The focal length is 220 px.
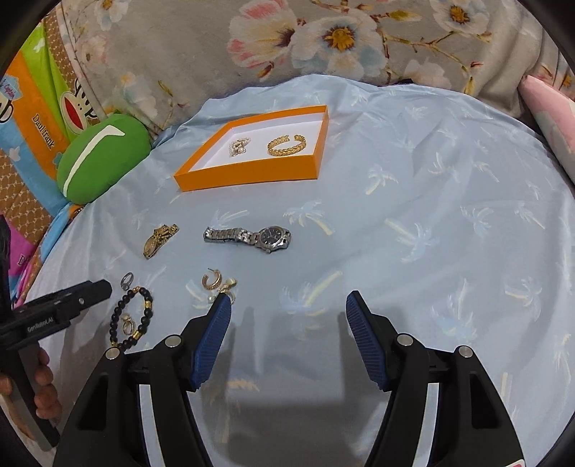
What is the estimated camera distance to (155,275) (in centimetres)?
19.5

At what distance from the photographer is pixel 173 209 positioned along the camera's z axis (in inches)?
10.80

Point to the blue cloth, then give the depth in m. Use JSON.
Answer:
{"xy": [413, 215], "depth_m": 0.175}

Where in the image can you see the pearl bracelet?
(238, 146)

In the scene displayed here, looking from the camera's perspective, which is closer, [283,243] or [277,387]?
[277,387]

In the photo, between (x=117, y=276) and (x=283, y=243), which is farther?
(x=117, y=276)

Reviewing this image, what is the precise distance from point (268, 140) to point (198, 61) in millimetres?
341

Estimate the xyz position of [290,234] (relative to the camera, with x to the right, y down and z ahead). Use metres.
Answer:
(0.002, -0.007, 0.189)

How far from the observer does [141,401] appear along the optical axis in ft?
0.35

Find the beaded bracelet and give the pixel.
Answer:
[130,315]

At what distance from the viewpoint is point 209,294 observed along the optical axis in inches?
6.63

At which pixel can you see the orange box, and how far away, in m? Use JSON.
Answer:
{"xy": [247, 172], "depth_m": 0.256}

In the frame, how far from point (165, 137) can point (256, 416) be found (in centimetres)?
73.9

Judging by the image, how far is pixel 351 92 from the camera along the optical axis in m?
0.35

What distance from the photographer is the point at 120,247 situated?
0.813 feet

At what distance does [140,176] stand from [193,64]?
1.036 ft

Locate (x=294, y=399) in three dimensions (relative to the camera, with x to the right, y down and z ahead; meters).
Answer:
(0.003, 0.090, 0.104)

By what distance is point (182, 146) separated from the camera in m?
0.46

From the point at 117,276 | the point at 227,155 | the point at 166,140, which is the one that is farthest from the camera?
the point at 166,140

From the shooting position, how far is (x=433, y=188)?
190 millimetres

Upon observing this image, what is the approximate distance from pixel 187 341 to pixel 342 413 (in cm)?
9.0
